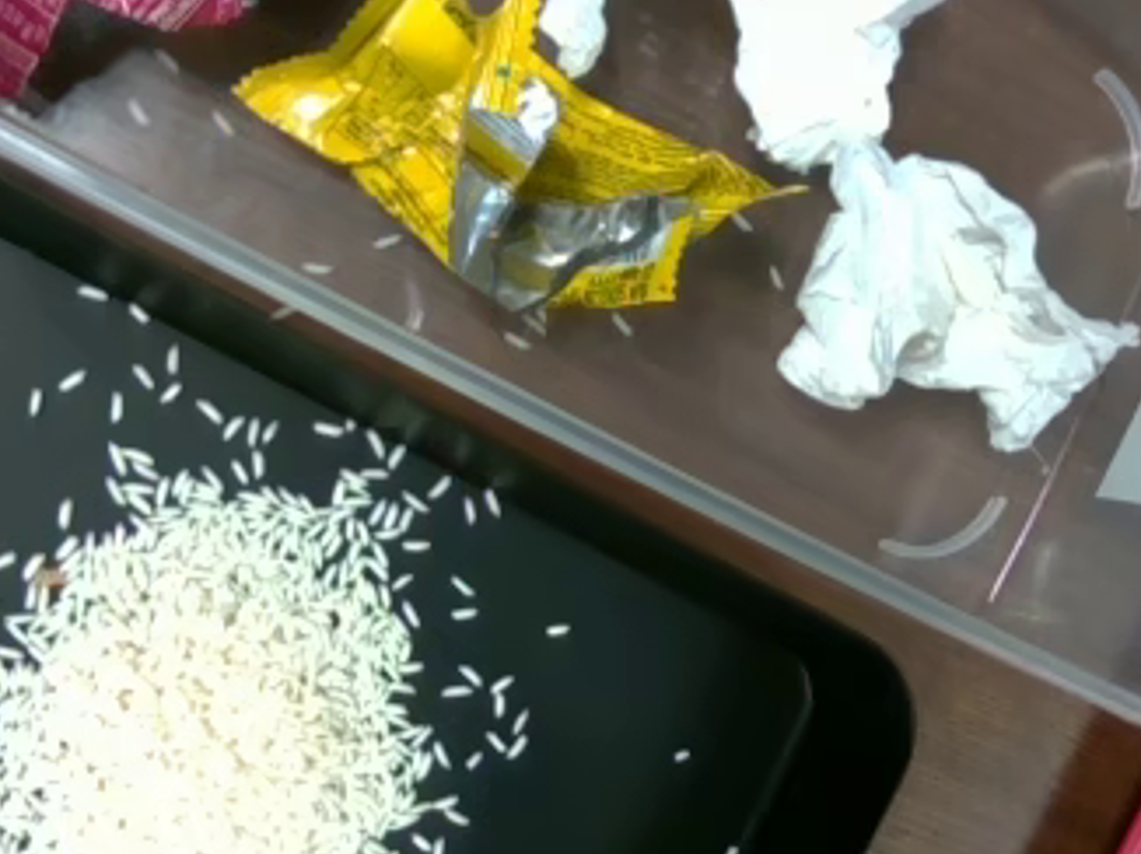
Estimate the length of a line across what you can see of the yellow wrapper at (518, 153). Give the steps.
True size: about 9.0 cm
Edge pixels: (355, 17), (675, 284)
Apparent size = sqrt((675 - 355)^2 + (284 - 17)^2) = 417 px
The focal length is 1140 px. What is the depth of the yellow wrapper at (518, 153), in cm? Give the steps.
Depth = focal length * true size / apparent size = 1140 * 9.0 / 417 = 24.6 cm
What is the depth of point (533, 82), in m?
0.228
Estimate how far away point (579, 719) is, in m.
0.281
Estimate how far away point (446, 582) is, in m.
0.269
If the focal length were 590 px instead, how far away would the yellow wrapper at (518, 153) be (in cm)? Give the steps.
Depth = focal length * true size / apparent size = 590 * 9.0 / 417 = 12.7 cm
